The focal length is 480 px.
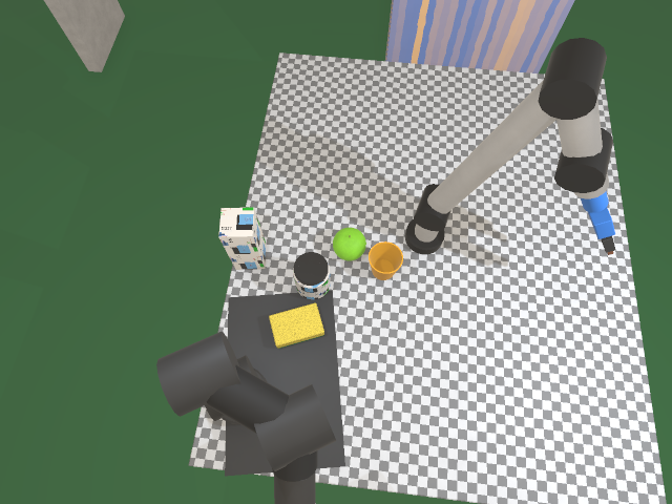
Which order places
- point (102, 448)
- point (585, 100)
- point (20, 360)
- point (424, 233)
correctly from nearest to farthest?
point (585, 100)
point (424, 233)
point (102, 448)
point (20, 360)

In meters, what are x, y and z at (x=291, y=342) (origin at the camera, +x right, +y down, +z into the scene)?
(-0.102, 0.207, 1.091)

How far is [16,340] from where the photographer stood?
6.708 ft

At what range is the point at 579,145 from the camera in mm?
716

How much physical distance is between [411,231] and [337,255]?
0.637 ft

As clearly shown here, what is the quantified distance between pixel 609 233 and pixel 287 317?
678mm

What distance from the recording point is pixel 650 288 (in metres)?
2.120

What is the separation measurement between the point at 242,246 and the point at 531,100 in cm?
65.0

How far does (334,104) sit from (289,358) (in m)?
0.750

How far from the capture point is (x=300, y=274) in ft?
3.505

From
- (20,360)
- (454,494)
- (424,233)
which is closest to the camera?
(454,494)

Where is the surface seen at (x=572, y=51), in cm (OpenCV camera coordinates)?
(31.7, -26.8, 64.0)

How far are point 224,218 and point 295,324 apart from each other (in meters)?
0.289

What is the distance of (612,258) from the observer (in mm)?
1195

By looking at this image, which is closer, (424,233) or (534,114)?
(534,114)

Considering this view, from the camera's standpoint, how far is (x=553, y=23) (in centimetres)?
134.2

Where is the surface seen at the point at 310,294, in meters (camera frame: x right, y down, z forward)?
(-0.060, 0.099, 1.117)

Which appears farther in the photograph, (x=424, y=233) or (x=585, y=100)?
(x=424, y=233)

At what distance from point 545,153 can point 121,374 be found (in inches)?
70.51

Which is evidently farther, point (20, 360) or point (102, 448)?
point (20, 360)

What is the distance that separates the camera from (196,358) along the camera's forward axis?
696mm

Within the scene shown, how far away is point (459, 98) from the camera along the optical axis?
1.408 m

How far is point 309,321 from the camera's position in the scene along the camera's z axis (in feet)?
3.611
